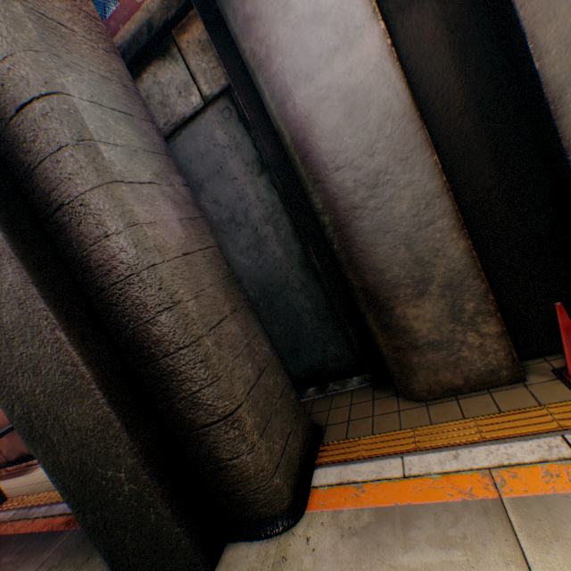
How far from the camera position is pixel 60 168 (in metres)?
2.43

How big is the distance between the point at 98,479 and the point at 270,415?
182 cm

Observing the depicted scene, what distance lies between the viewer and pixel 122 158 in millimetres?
2727

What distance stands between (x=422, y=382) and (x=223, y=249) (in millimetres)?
3517

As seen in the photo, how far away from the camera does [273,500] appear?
2.89 meters

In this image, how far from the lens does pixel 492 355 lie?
3.20 m

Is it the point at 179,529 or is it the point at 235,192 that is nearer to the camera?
the point at 179,529

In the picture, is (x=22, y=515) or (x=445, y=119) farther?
(x=22, y=515)

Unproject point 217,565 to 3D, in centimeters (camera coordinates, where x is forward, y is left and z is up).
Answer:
(285, 68, -279)

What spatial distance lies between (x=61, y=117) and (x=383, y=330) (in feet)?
12.6

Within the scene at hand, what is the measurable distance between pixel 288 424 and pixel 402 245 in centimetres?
248

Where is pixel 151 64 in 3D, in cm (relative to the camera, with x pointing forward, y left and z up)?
(426, 200, 329)

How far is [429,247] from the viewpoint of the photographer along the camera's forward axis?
308 cm

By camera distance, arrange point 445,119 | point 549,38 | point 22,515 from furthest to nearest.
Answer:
1. point 22,515
2. point 445,119
3. point 549,38

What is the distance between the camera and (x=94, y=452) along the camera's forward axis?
2770 mm

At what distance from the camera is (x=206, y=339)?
2785mm

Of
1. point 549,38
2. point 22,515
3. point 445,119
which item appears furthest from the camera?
point 22,515

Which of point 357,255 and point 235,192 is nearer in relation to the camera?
point 357,255

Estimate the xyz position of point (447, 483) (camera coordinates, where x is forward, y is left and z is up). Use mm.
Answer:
(2557, -1450, -1770)

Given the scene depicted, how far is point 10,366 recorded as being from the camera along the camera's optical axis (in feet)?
9.13

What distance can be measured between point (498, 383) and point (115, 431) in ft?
13.2

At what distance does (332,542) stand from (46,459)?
3067 mm

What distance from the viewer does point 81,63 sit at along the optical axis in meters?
2.73
